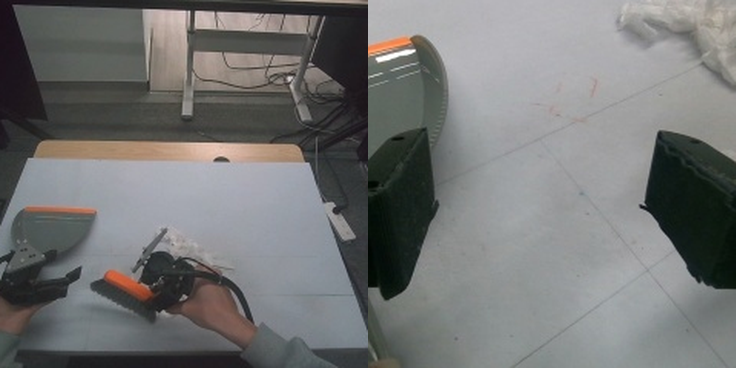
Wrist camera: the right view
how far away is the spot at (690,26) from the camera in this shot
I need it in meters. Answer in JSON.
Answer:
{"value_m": 0.28}
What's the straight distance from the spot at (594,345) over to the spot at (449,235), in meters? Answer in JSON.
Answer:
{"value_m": 0.08}
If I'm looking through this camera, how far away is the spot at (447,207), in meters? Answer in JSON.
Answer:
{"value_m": 0.17}
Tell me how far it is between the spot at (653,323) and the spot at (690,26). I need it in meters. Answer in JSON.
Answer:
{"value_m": 0.24}
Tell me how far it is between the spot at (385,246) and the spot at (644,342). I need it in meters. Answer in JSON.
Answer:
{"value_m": 0.12}
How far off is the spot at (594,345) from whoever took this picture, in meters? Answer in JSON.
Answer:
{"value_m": 0.14}
